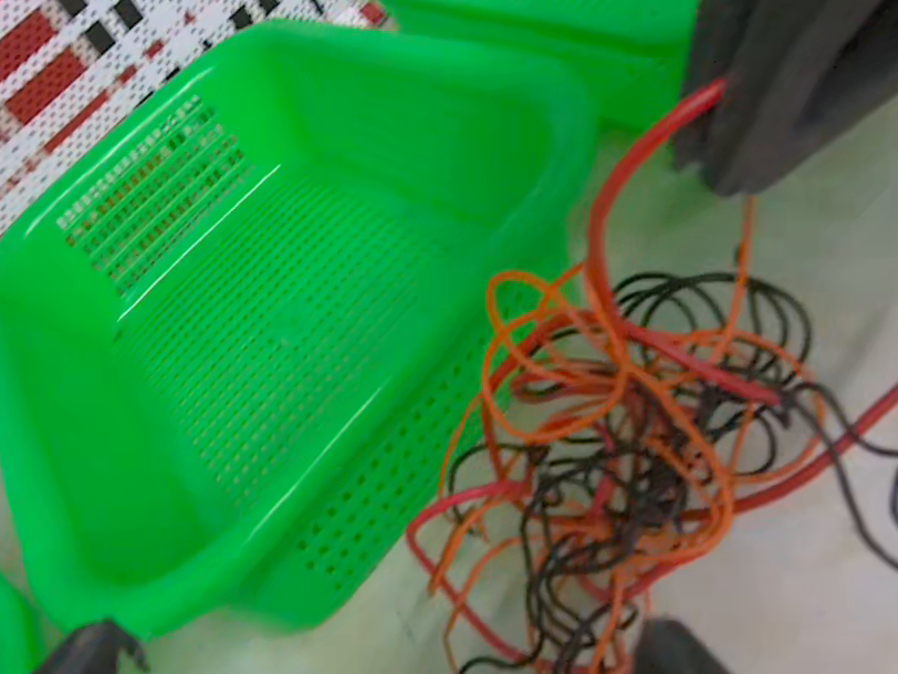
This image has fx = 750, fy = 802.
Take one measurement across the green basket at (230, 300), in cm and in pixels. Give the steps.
Physical span ~ 28.8 cm
Edge pixels: (65, 626), (404, 36)
Span in the image = sqrt((404 - 65)**2 + (626 - 36)**2) = 680 px
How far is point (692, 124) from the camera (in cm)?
13.2
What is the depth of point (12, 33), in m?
0.56
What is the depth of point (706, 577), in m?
0.24
